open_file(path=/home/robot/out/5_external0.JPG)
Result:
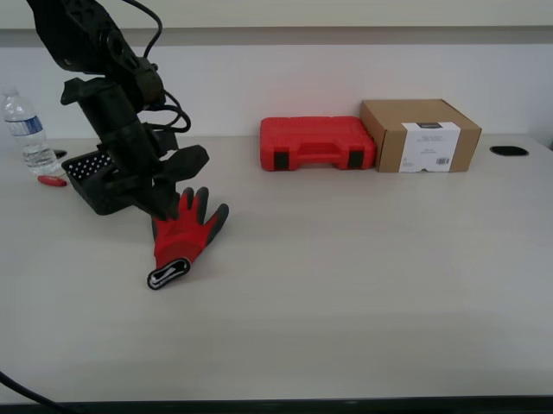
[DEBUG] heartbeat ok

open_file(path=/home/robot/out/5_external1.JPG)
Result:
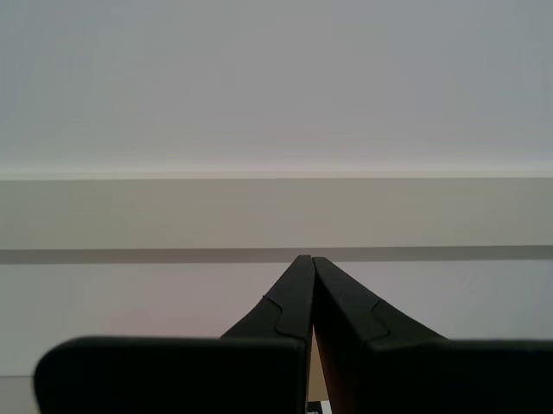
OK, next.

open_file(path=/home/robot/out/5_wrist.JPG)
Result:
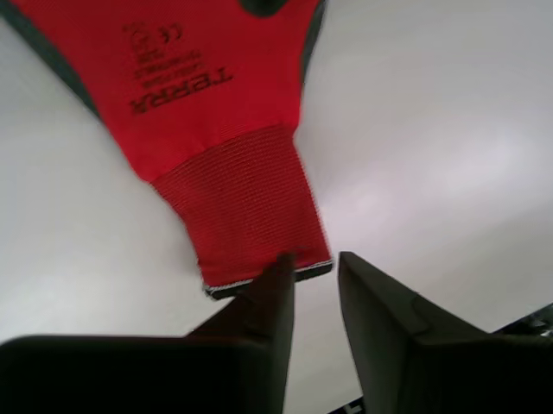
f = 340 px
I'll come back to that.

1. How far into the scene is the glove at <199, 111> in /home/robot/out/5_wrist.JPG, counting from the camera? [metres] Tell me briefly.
0.157 metres.
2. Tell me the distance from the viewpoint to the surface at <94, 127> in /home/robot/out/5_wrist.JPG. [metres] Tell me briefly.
Around 0.168 metres.
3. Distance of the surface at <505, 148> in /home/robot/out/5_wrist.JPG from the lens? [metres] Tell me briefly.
0.268 metres or so.
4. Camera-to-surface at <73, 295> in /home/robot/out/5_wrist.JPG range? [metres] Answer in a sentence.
It's 0.191 metres away.
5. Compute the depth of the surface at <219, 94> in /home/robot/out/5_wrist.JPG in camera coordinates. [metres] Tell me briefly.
Maybe 0.157 metres.
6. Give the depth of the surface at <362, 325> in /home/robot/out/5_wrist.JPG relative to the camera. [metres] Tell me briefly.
Approximately 0.081 metres.
